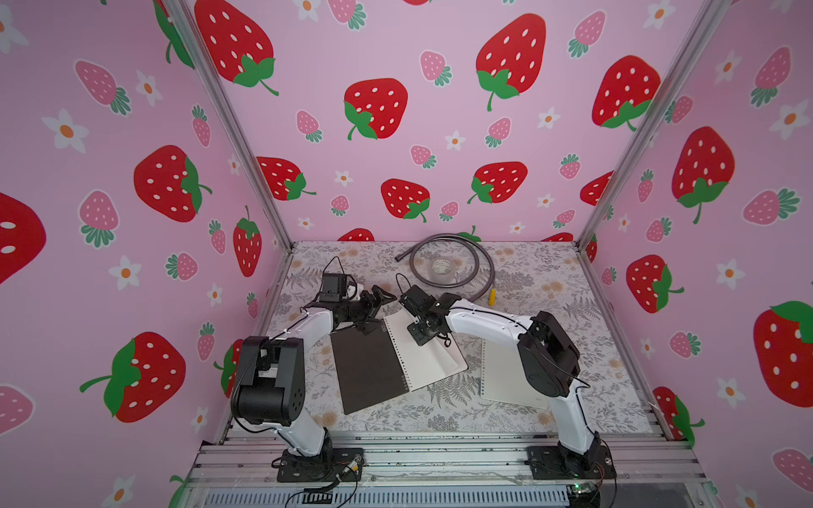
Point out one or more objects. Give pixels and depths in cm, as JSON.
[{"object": "clear tape roll", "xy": [441, 269], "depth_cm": 115.7}, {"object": "aluminium rail frame", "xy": [401, 469], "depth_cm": 75.7}]
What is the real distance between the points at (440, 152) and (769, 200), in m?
0.762
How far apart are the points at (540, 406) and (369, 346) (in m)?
0.516
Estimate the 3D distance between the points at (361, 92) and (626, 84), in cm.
71.6
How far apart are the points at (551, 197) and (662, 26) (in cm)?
50.3
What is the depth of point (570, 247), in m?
1.237
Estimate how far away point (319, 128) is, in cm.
92.7
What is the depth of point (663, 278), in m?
0.866
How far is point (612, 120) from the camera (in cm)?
90.9
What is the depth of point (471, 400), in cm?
85.9
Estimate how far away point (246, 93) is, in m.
0.849
